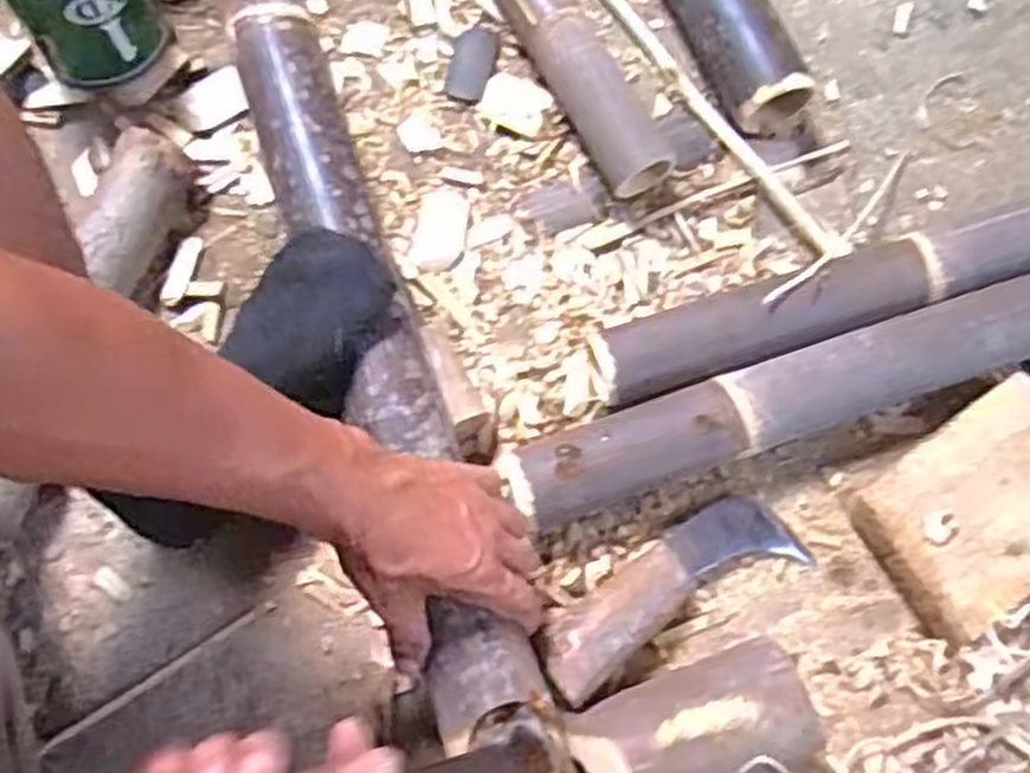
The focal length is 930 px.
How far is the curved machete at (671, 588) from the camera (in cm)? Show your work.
Edges: (547, 675), (783, 523)
True span: about 18.8 cm
Apparent span = sqrt((783 - 547)^2 + (675 - 523)^2) = 281 px
Depth = focal length * true span / apparent span = 930 * 18.8 / 281 = 62.2 cm
